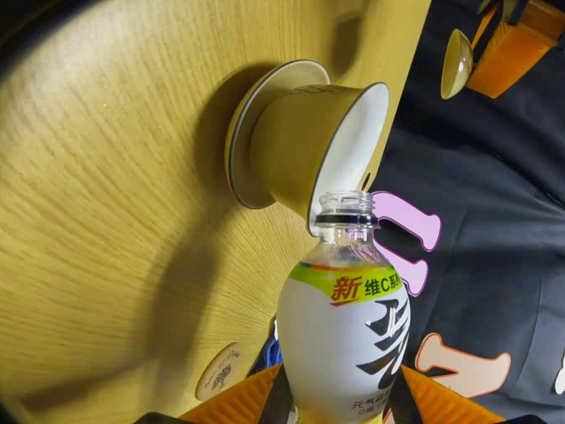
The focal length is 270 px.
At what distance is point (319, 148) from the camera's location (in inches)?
3.18

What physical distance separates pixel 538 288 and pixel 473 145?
0.72 metres

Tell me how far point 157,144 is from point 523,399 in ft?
3.74

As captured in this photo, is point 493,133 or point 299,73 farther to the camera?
point 493,133

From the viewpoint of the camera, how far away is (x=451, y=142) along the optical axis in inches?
36.06

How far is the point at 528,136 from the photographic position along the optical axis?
683mm

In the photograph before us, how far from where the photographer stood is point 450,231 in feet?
2.74

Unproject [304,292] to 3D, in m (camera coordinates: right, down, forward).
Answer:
(0.008, 0.036, 0.100)

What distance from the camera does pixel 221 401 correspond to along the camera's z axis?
0.09m

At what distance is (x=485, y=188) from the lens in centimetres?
86.4

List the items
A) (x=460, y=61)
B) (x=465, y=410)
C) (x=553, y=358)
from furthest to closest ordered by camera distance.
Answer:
1. (x=553, y=358)
2. (x=460, y=61)
3. (x=465, y=410)

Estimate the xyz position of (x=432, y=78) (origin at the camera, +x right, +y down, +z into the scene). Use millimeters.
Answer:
(503, -597, 764)

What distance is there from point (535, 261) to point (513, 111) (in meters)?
0.71

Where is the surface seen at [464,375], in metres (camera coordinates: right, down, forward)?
(0.512, 0.538, 0.502)

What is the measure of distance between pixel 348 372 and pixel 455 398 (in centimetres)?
5.1

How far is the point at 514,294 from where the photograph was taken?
2.073 ft

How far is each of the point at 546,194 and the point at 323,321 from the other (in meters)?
1.36

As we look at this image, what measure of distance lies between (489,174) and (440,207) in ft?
1.01

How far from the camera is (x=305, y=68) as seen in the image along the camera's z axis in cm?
10.1

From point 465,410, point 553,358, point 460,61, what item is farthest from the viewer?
point 553,358

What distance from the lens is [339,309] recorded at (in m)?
0.09

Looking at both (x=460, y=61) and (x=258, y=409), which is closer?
(x=258, y=409)

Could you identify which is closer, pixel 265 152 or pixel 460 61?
pixel 265 152
